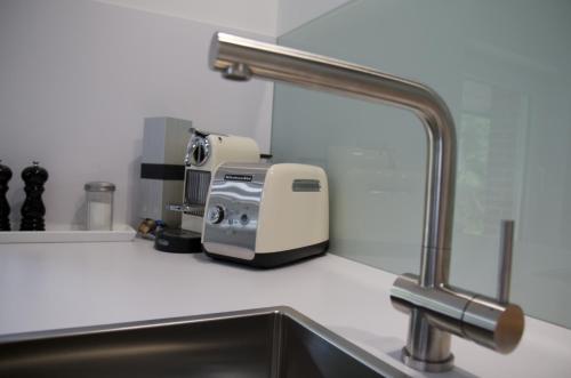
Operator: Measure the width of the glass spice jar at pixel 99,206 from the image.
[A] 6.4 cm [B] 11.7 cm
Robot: A
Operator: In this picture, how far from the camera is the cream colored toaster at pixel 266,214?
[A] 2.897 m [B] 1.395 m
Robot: B
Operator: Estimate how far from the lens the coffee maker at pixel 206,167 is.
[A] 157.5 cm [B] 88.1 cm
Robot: A
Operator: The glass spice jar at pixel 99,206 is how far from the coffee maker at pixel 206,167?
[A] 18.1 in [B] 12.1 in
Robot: B
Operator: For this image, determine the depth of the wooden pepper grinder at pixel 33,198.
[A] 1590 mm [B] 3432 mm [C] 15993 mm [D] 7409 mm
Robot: A
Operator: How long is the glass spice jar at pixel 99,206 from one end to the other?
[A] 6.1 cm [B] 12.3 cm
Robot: B
